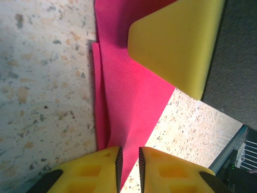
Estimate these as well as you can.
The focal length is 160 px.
In the plane normal to the approach direction, the tool must move to align with the pink paper at column 128, row 100 by 1 millimeter left and 28 millimeters up.
Measured along the approach axis, the fingertips are short of the pink paper at column 128, row 100 by 14 millimeters.
